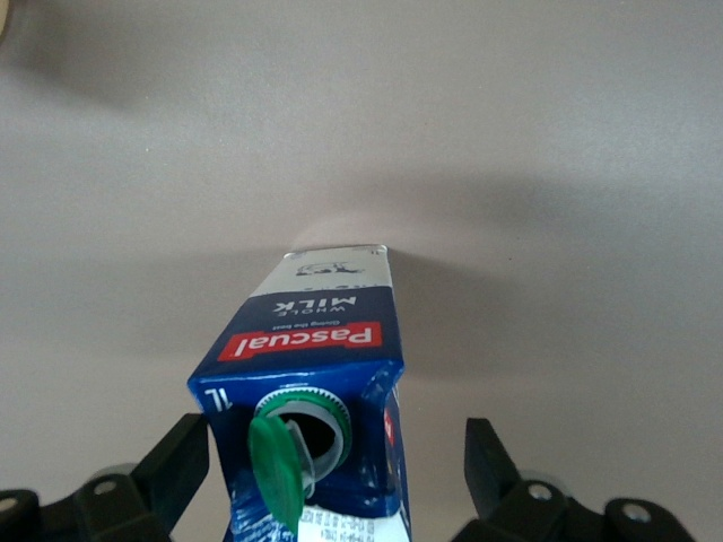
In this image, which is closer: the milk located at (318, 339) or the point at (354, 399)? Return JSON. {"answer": "point at (354, 399)"}
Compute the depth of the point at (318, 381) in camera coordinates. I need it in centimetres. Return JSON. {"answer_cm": 14.0}
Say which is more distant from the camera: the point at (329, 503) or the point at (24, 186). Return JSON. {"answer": "point at (24, 186)"}
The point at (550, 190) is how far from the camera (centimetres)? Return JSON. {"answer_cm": 30.9}
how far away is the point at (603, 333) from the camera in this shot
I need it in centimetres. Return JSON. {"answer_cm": 33.8}
